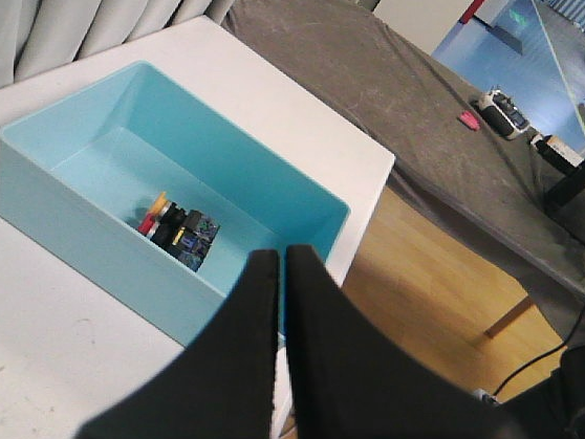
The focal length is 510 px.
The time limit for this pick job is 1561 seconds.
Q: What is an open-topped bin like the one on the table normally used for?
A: Holding or storing small items
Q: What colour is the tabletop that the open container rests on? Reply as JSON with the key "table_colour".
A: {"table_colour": "white"}
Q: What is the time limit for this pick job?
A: 1561 seconds
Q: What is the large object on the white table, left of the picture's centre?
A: It is an open, light blue-green rectangular bin with a few small items inside.
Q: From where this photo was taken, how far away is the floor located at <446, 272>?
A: About 2.339 m from the camera.
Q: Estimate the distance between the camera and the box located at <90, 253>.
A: That's 0.484 m.
